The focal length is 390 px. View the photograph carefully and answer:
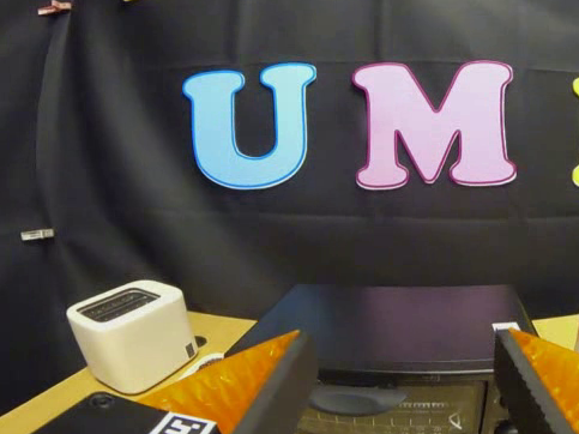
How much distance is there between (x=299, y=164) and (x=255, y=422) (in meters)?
0.80

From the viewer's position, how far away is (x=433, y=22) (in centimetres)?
73.9

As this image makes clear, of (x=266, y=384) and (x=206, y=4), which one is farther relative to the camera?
(x=206, y=4)

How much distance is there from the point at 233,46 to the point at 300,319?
0.72 meters

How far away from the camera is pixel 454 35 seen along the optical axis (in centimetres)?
73.5

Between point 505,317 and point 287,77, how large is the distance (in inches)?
28.01

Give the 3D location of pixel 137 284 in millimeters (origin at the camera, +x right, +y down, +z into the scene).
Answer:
(-291, 146, 689)

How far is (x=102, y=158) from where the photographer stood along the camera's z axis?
3.170 ft

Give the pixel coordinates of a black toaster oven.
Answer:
[393, 369]

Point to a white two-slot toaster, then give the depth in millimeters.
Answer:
(130, 333), 538 millimeters

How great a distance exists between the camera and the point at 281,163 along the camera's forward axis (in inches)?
34.35

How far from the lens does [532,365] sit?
3.91 inches

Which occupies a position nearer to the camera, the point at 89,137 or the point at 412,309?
the point at 412,309

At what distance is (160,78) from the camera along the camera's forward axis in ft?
2.99

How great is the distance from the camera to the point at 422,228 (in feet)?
2.72

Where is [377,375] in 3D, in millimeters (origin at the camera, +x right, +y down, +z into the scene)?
(70, 171, 333)

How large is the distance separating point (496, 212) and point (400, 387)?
61.5 centimetres

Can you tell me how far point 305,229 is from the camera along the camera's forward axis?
2.902 ft

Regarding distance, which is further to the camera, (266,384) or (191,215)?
(191,215)
